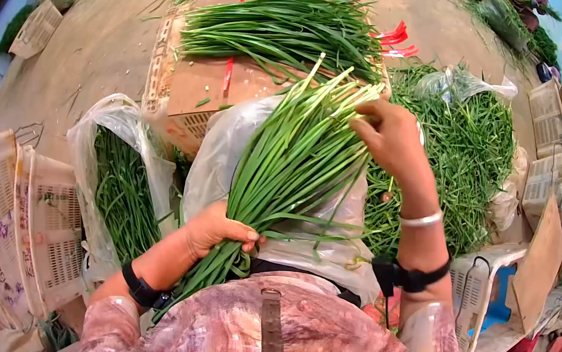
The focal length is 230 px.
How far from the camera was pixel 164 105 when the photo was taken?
45.3 centimetres

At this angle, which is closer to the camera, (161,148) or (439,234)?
(439,234)

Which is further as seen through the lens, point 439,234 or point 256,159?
point 256,159

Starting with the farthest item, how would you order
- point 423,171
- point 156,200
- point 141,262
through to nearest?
point 156,200 > point 141,262 > point 423,171

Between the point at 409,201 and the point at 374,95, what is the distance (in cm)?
18.8

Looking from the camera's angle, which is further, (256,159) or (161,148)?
(161,148)

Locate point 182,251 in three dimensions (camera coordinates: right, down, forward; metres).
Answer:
(-0.138, 0.101, 0.283)

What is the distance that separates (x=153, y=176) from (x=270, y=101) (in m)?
0.346

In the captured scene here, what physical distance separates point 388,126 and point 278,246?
0.769 ft

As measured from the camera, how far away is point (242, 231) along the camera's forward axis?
0.288 m

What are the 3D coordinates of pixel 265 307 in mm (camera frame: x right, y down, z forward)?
(-18, 136, 212)

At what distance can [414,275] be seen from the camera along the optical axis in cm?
24.6

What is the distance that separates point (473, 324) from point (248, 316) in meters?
0.795

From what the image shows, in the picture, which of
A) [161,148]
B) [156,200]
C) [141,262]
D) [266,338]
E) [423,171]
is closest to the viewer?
[266,338]

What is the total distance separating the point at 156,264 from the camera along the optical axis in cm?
26.7

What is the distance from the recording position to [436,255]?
22.7cm

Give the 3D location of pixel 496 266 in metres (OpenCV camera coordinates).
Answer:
(0.652, 0.266, 0.421)

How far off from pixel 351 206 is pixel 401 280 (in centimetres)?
15.1

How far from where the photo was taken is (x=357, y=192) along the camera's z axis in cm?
37.3

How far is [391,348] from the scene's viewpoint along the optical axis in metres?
0.167

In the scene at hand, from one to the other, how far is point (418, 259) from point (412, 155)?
0.137 metres

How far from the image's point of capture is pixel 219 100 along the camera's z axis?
1.438ft

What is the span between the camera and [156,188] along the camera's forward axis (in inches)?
19.99
